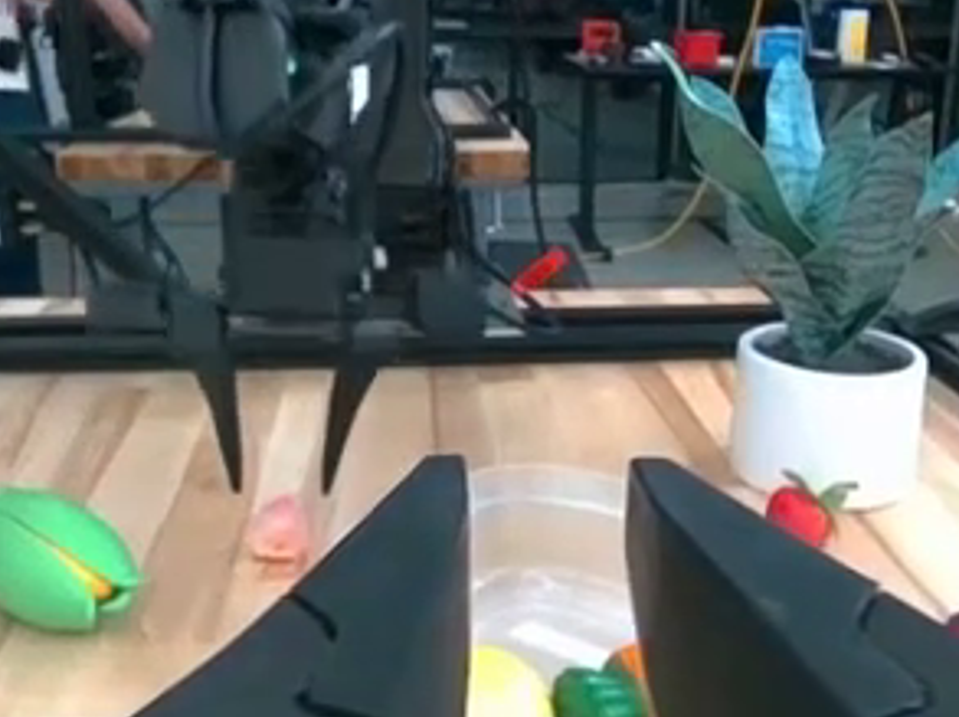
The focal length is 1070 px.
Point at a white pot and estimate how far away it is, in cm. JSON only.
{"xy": [823, 423], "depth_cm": 53.8}
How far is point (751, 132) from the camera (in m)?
0.58
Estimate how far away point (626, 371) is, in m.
0.74
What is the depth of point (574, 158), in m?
4.41
